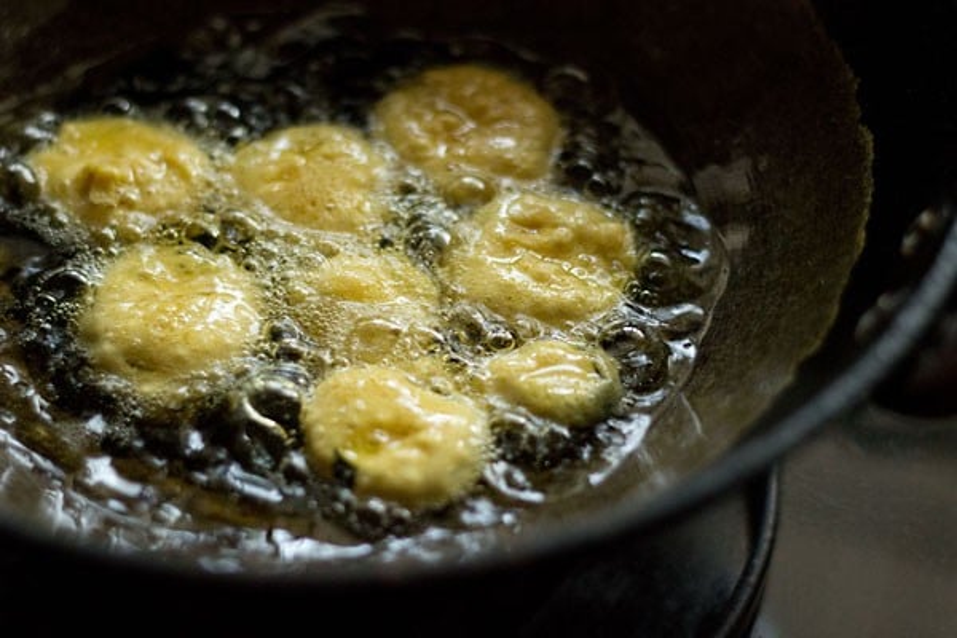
I'd like the distance from the camera to the round fried dough ball @ (541, 259). [centimeters]
The depth is 47.1 cm.
is the camera less than 30 cm away from the spot at pixel (492, 233)
(Y/N)
N.
Is the spot at pixel (442, 501) nearer to the camera than the spot at pixel (364, 104), or the other way round?
That's the spot at pixel (442, 501).
In this image, is the spot at pixel (316, 445) over 80 cm away from the camera? (Y/N)
N.
Work out how far the spot at pixel (442, 501) is from the round fried dough ball @ (541, 259). [centimeters]
Roughly 8.0 cm.
